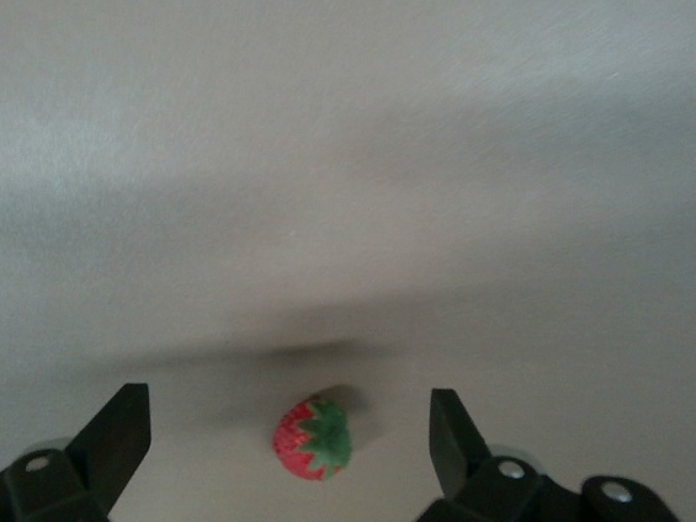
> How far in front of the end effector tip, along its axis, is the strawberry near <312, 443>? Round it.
roughly 1 inch
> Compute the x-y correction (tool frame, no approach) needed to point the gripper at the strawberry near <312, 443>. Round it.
0 inches right, then 1 inch down
